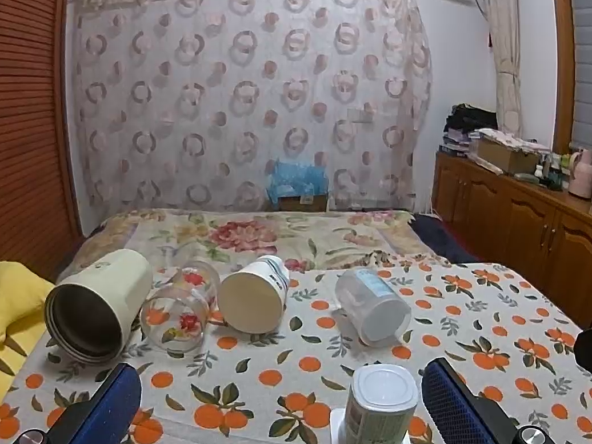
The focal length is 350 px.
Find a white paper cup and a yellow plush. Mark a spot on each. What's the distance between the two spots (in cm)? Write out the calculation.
White paper cup: at (252, 295), depth ~ 35.2 cm
Yellow plush: at (20, 292), depth ~ 48.6 cm
Offset in the image plane ~ 42.5 cm
Depth offset = 48.6 - 35.2 = 13.4 cm
Straight-line distance = sqrt(offset in the image plane**2 + depth offset**2) = sqrt(42.5**2 + 13.4**2) = 44.6 cm
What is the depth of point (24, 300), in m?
0.49
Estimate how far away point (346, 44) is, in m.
1.85
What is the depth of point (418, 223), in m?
1.48
